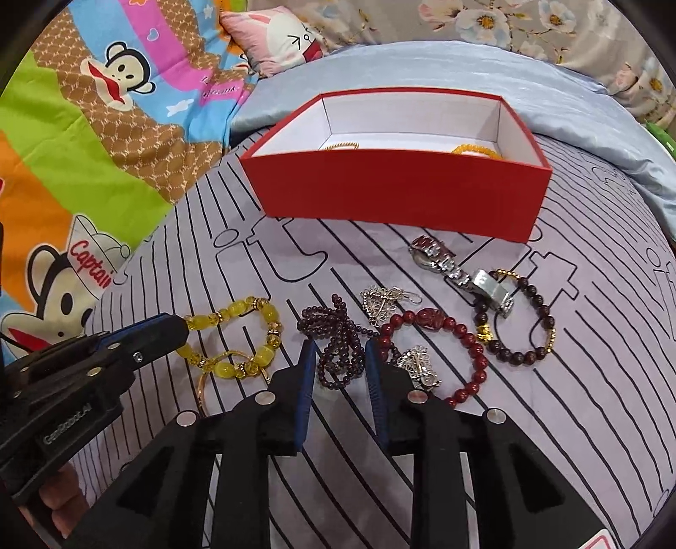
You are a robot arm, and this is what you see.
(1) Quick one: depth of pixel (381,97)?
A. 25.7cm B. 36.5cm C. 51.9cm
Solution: A
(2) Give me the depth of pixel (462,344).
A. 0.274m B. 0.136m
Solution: B
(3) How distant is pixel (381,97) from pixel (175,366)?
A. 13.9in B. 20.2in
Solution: A
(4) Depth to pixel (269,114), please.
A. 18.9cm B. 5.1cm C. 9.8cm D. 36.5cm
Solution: D
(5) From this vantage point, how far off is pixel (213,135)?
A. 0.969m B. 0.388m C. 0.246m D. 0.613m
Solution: B
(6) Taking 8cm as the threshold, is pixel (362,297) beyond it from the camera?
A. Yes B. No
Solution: A
